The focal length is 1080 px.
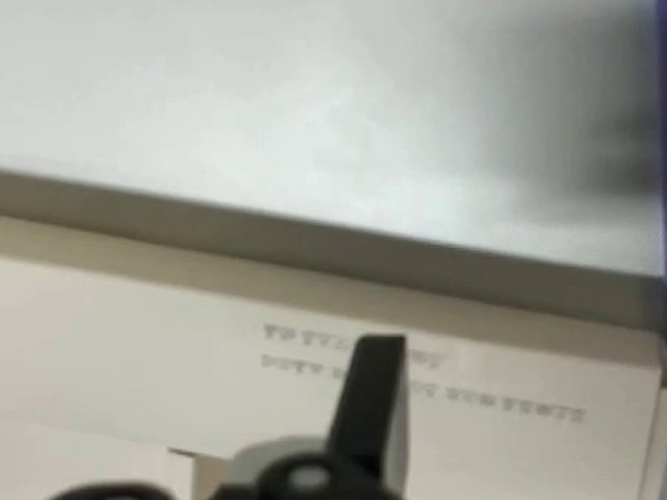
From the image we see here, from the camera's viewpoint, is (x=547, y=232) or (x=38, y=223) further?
(x=38, y=223)

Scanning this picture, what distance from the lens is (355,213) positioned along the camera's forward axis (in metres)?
0.225

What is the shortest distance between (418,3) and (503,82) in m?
0.022

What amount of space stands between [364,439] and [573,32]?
106 mm

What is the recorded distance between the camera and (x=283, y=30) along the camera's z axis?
0.718 feet

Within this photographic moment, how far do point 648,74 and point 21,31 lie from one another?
5.10 inches

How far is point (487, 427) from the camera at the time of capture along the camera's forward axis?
0.198 m

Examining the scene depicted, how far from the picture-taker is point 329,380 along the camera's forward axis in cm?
20.5

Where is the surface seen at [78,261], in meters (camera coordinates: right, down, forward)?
(-0.049, 0.002, 0.223)

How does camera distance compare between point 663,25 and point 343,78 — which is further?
point 343,78

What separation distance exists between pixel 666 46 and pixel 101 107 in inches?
4.62

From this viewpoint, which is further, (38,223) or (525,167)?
(38,223)

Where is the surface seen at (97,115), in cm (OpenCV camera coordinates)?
(-4.8, -2.8, 23.7)

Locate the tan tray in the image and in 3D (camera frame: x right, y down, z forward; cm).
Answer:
[40,307], at (-5.6, 1.1, 22.1)

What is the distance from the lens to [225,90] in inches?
8.91

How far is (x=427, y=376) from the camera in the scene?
0.654 ft

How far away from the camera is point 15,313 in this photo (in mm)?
223

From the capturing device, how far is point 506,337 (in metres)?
0.198
